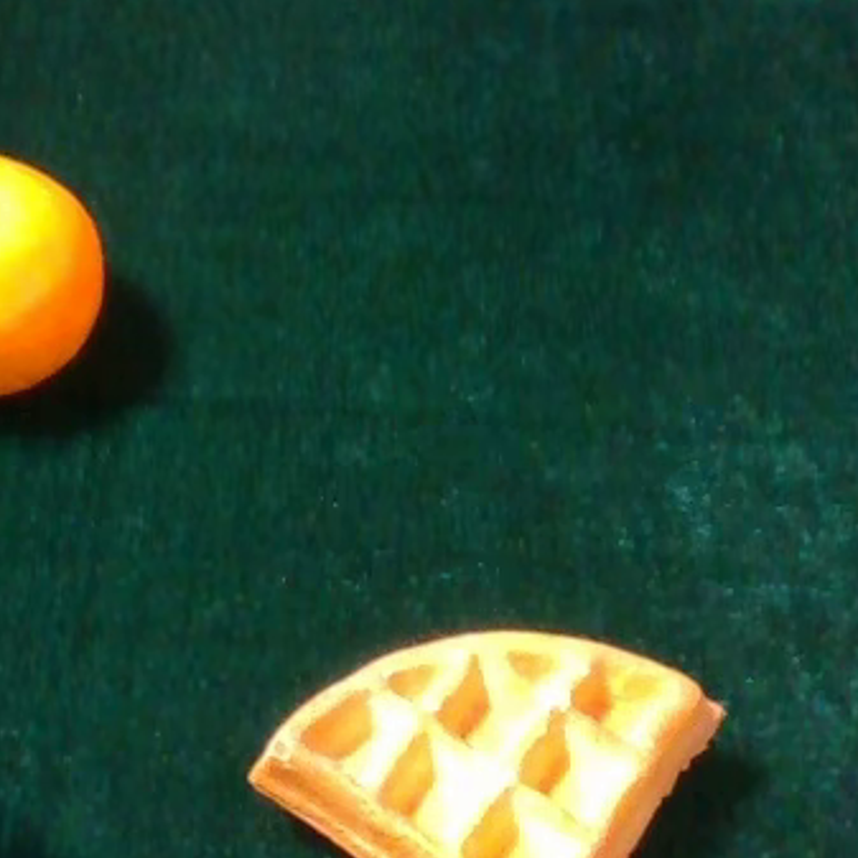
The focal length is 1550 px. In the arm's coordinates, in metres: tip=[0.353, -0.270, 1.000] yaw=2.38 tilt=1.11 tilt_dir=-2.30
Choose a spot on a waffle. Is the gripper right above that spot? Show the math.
Waffle: pixel (492, 770)
Spot straight below the gripper: below the picture
Offset right in the picture ≈ 0.042 m
Offset up in the picture ≈ 0.107 m
Picture right, in the arm's axes = (cos(yaw), sin(yaw)) = (cos(2.38), sin(2.38)) = (-0.724, 0.690)
Picture up, in the arm's axes = (-sin(yaw), cos(yaw)) = (-0.690, -0.724)
Move = offset right * picture right + offset up * picture up = 0.042 * (-0.724, 0.690) + 0.107 * (-0.690, -0.724) = (-0.104, -0.048) m
Goal = tip + move = (0.353, -0.270) + (-0.104, -0.048) = (0.249, -0.318) m
Distance to move = sqrt((-0.104)^2 + (-0.048)^2) = 0.115 m
Lined up (within 0.02 m)? 0.115 >= 0.02, so no
